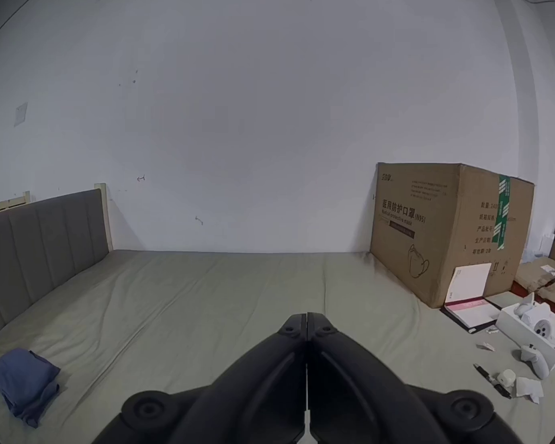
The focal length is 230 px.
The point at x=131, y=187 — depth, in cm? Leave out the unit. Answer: 109
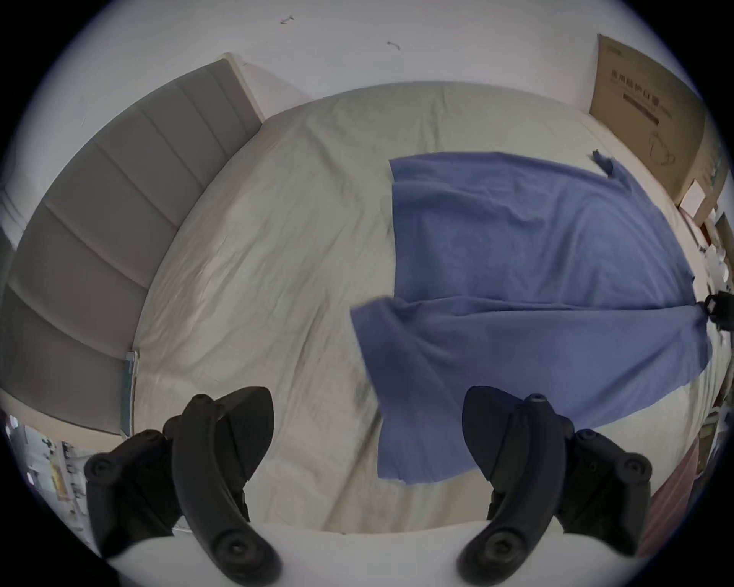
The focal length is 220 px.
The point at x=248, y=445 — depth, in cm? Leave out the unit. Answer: 6
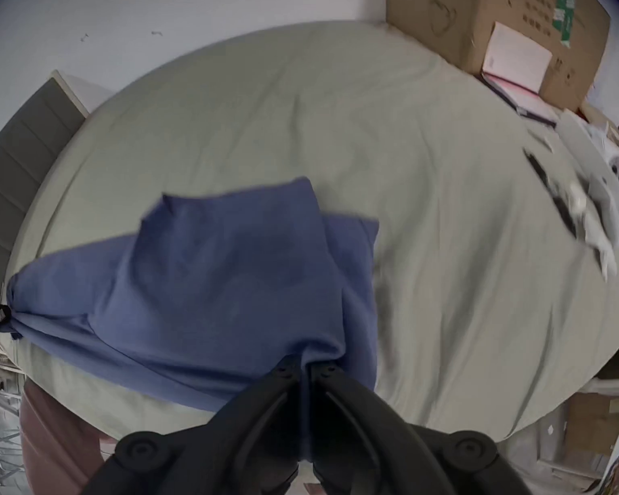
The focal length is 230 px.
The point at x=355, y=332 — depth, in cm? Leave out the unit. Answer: 13
